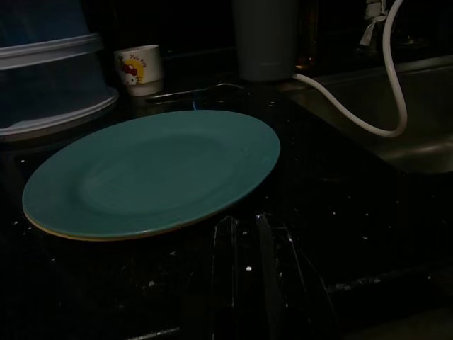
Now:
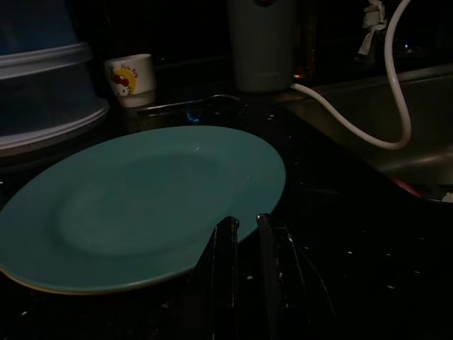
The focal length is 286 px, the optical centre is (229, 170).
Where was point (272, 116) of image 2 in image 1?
[272, 103]
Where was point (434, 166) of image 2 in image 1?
[433, 155]
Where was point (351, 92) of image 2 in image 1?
[351, 82]
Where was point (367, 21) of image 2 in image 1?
[369, 12]
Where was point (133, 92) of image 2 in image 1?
[141, 81]
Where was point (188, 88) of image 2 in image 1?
[194, 78]
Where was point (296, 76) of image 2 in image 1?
[298, 66]
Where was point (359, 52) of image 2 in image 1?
[361, 42]
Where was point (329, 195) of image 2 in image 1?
[320, 169]
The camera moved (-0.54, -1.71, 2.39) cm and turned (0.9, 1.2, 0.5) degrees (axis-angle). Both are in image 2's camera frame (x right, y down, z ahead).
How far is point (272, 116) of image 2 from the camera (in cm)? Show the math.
In image 1: (272, 103)
Lens distortion: small
Corrected for the turn = (272, 103) rotated by (-0.9, -1.2, -0.5) degrees = (265, 108)
Shift in y = 108 - 116 = -8 px, too small to triangulate
Estimated depth ~ 40.1 cm
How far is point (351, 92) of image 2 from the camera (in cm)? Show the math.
In image 1: (351, 82)
Lens distortion: small
Corrected for the turn = (351, 82) rotated by (-0.9, -1.2, -0.5) degrees = (343, 87)
Shift in x = 343 - 351 = -8 px, too small to triangulate
Estimated depth ~ 54.5 cm
